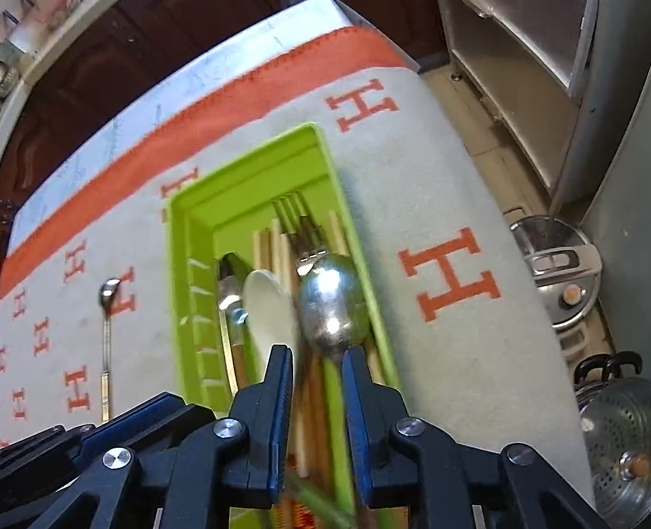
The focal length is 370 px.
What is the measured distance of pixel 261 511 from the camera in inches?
6.84

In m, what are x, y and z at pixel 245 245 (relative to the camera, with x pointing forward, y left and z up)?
(0.247, 0.055, 0.013)

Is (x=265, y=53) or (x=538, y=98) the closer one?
(x=265, y=53)

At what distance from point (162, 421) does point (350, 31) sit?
1.115 feet

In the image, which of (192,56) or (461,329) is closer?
(461,329)

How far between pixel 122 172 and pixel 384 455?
0.397m

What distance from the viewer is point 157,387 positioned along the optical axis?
9.44 inches

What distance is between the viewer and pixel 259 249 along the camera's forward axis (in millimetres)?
234

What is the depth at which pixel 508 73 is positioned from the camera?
0.648 metres

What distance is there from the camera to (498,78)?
713 millimetres

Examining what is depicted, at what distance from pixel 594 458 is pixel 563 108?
1.947ft

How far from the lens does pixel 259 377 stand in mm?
205

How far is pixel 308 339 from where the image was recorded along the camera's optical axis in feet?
0.607

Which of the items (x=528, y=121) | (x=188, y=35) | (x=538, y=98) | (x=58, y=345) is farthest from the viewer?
(x=188, y=35)

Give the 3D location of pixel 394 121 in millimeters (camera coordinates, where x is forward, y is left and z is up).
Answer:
(239, -48, 100)

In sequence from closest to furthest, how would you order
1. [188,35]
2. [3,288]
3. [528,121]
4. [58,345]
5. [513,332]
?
[513,332]
[58,345]
[3,288]
[528,121]
[188,35]

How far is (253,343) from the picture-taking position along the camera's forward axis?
0.679 feet

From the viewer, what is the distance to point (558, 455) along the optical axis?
0.459ft

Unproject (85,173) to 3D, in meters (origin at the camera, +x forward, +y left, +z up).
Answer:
(0.408, 0.327, 0.126)

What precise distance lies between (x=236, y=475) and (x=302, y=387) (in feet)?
0.395

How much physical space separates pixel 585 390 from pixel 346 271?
0.544 m

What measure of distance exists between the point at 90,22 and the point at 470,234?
96.1 cm

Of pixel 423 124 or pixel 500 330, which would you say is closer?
pixel 500 330
